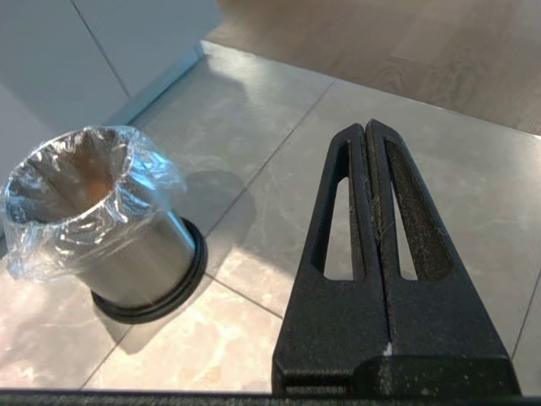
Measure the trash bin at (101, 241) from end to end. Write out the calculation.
Real span ≈ 34.7 cm
Opposite edges: (63, 134), (130, 323)
Span in the image = √((130 - 63)² + (323 - 134)²) = 201 px
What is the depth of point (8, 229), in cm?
60.0
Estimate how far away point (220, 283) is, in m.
0.834
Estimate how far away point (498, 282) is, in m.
0.766
